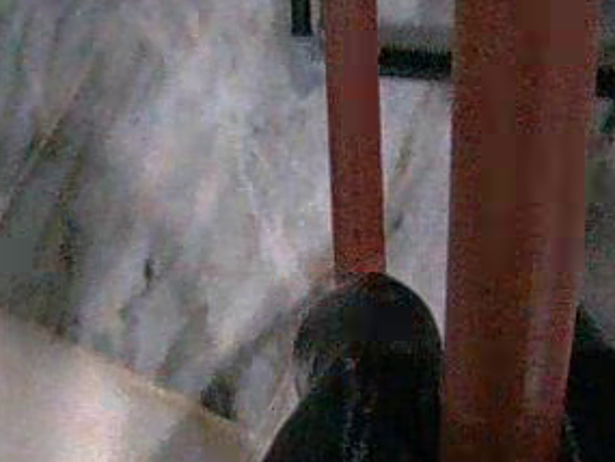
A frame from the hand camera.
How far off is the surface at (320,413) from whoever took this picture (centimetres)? 6.8 centimetres
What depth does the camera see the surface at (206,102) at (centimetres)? 80.1 centimetres
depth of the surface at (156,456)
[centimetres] 72.6 centimetres
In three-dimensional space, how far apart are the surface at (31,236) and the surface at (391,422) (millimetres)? 757 millimetres
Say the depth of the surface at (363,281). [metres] 0.108 metres
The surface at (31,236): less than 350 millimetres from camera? no
